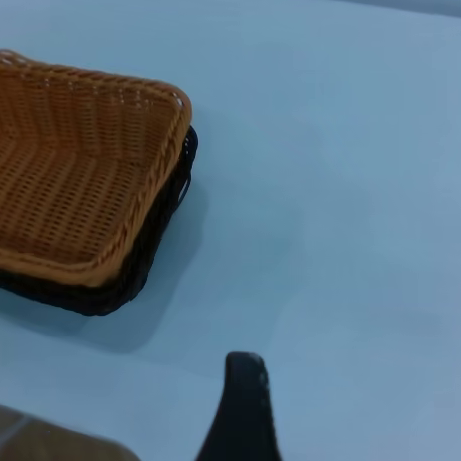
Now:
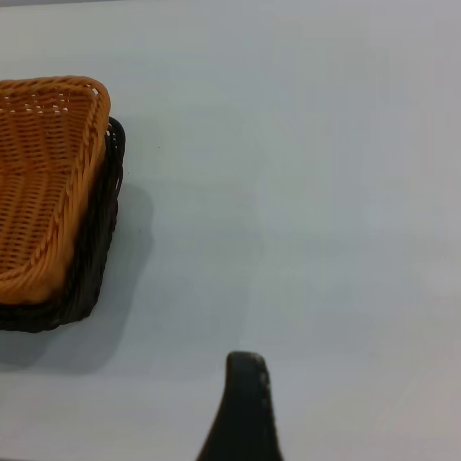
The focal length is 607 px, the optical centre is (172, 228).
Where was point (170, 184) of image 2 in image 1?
[229, 190]
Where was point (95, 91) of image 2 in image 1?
[179, 102]
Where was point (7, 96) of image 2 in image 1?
[96, 86]
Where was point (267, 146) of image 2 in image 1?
[329, 170]
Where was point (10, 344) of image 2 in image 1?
[58, 313]
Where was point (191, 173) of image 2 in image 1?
[251, 183]
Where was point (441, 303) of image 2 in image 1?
out of view
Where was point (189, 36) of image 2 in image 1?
[274, 41]
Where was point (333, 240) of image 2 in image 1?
[374, 277]
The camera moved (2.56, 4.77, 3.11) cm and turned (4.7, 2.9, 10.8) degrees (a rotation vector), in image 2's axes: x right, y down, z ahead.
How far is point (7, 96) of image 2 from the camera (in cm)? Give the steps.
In image 1: (96, 86)
Lens distortion: small
Corrected for the turn = (96, 86) rotated by (-4.7, -2.9, -10.8) degrees = (46, 156)
Shift in y = 156 - 96 = 60 px
Pixels from centre = 156 - 228 = -72 px
Depth = (focal length * move down - pixels from centre * move ahead) / shift = (607 * 4.77 - (-72) * 3.11) / 60 = (2895.39 - (-223.92)) / 60 = 3119.31 / 60 = 52.0 cm
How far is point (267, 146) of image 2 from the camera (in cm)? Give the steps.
In image 1: (329, 170)
Lens distortion: small
Corrected for the turn = (329, 170) rotated by (-4.7, -2.9, -10.8) degrees = (287, 195)
Shift in y = 195 - 146 = 49 px
Pixels from centre = 195 - 228 = -33 px
Depth = (focal length * move down - pixels from centre * move ahead) / shift = (607 * 4.77 - (-33) * 3.11) / 49 = (2895.39 - (-102.63)) / 49 = 2998.02 / 49 = 61.2 cm
